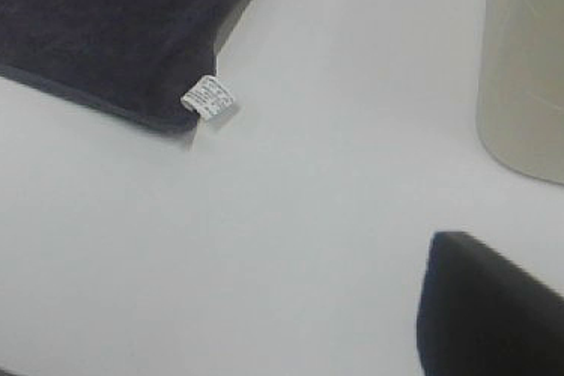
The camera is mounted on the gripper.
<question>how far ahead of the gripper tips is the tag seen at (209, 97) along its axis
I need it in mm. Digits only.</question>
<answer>304</answer>
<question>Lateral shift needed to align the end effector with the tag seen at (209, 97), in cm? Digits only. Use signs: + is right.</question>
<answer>+2.0</answer>
